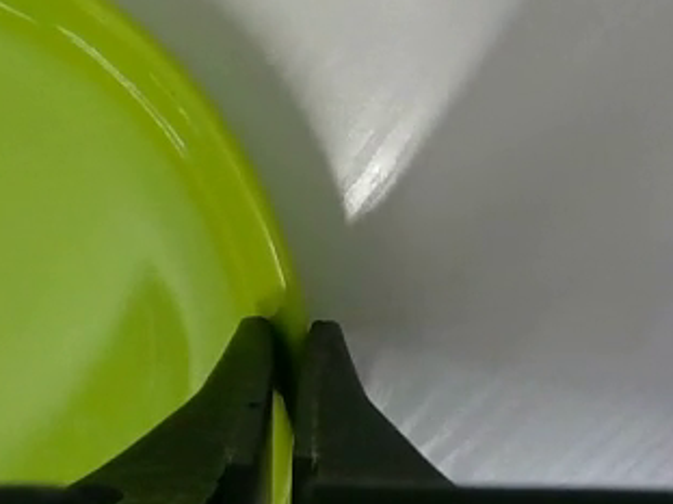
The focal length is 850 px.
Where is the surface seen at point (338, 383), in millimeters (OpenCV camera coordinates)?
(0, 17, 110)

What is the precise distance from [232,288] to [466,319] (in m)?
0.04

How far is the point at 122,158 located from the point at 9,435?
0.224 feet

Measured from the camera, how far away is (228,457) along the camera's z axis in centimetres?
8.6

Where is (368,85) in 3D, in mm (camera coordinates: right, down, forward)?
(5, -28, 140)

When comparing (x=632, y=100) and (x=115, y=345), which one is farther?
(x=115, y=345)

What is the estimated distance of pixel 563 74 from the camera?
5.18 inches

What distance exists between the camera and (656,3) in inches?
4.93

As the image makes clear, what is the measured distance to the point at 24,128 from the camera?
0.509ft

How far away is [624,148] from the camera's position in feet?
0.43

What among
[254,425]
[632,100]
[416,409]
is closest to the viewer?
[254,425]

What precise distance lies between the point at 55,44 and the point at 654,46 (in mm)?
99

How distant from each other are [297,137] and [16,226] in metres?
0.06

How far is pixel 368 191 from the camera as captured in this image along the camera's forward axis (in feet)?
0.48

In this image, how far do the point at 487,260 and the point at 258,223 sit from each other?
0.04 meters

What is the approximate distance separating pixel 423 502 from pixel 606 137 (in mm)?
110

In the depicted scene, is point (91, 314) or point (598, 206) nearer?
point (598, 206)

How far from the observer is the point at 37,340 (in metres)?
0.17

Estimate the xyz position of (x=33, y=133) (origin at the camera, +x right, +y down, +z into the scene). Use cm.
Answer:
(-5.6, -2.2, 15.5)

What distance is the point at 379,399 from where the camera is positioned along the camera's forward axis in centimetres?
15.6

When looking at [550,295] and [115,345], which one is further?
[115,345]

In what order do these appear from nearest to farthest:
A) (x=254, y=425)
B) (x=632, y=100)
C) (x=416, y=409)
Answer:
(x=254, y=425), (x=632, y=100), (x=416, y=409)

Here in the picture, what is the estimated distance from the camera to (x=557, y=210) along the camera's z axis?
0.14m
